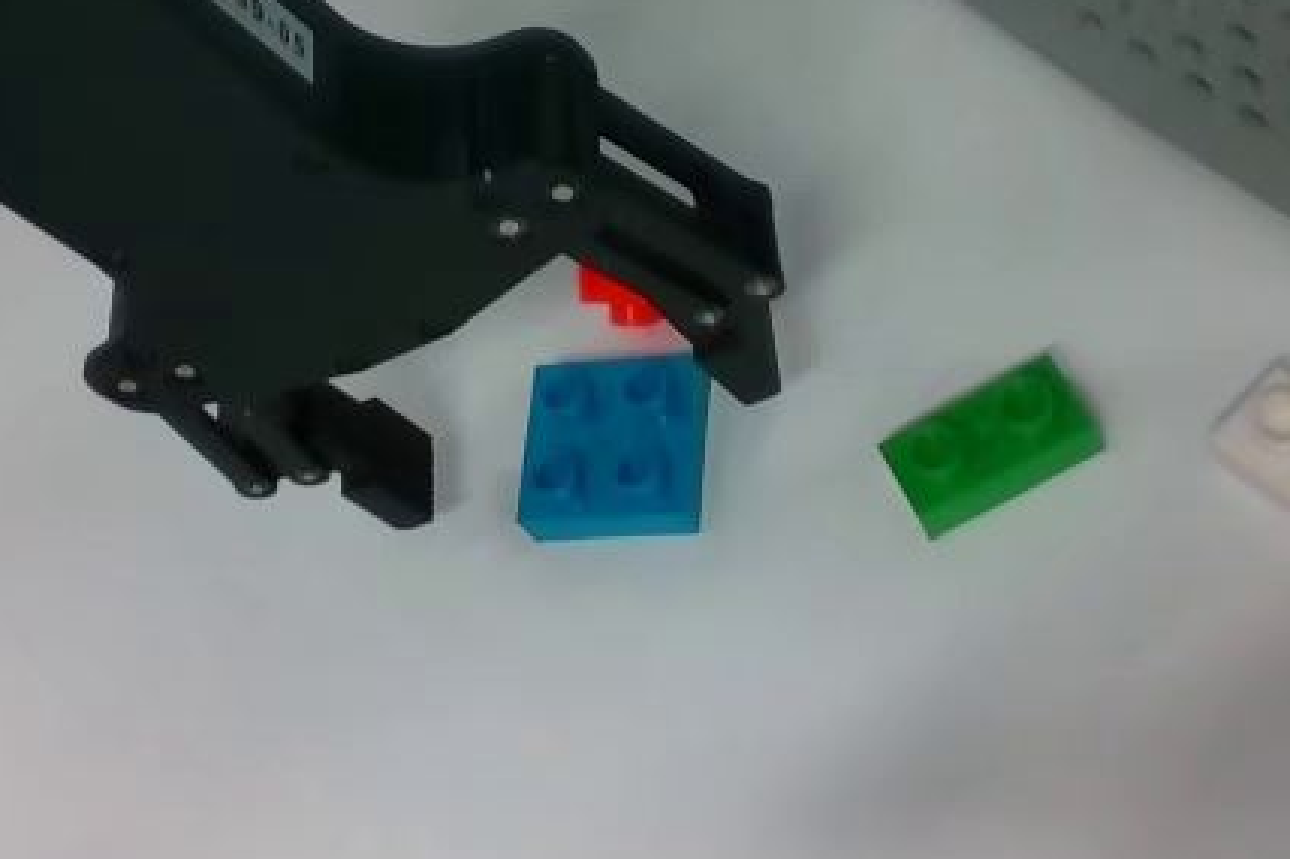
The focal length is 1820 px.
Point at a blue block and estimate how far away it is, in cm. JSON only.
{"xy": [619, 429], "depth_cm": 31.8}
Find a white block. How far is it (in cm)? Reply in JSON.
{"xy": [1288, 438], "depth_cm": 27.2}
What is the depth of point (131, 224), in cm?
24.6
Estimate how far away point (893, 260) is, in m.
0.32
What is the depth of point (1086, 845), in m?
0.27
